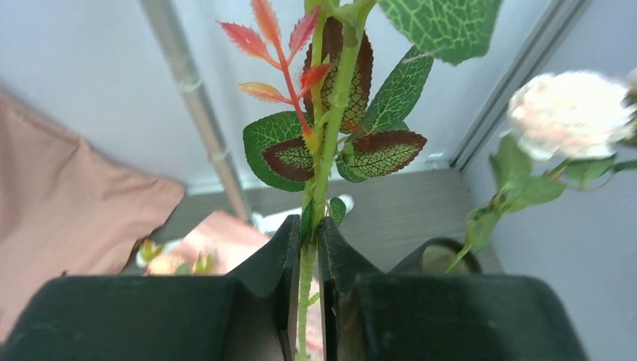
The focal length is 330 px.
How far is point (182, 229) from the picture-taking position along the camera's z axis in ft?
1.904

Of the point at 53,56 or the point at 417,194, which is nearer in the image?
the point at 53,56

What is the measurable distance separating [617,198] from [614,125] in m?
0.236

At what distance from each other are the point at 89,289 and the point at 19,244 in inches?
24.26

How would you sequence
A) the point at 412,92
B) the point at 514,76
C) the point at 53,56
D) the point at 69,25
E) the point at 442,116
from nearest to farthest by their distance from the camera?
the point at 412,92 < the point at 69,25 < the point at 53,56 < the point at 514,76 < the point at 442,116

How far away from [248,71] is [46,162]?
1.079 feet

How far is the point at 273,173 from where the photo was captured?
0.127 metres

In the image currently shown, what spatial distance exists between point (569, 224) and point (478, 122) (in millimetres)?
230

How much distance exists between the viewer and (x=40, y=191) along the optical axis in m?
0.484

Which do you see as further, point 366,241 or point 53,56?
point 366,241

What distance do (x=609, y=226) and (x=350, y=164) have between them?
1.453 feet

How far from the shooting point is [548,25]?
1.420ft

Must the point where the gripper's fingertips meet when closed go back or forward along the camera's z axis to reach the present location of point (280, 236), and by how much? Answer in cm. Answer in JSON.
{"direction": "back", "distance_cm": 3.5}

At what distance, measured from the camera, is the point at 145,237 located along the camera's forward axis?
556mm

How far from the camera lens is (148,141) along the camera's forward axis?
526 millimetres

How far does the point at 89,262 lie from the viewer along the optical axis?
51.7 centimetres

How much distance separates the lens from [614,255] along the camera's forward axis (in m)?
0.392

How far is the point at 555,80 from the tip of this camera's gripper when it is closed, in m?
0.214

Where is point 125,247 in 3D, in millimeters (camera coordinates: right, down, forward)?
(-314, 105, 534)

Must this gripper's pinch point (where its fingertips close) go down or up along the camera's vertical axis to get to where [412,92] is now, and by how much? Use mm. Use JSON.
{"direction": "up", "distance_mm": 53}

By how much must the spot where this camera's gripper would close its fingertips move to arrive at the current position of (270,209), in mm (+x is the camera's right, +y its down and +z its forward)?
(-80, 28, 454)

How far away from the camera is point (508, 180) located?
0.268m

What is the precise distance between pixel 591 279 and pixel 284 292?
1.688ft

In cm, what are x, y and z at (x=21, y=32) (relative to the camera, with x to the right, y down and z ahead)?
(-32.7, -16.9, 36.0)

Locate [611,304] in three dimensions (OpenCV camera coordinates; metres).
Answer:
(0.368, 0.148, 0.399)

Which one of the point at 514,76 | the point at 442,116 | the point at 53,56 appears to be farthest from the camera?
the point at 442,116

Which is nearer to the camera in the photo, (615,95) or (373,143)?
(373,143)
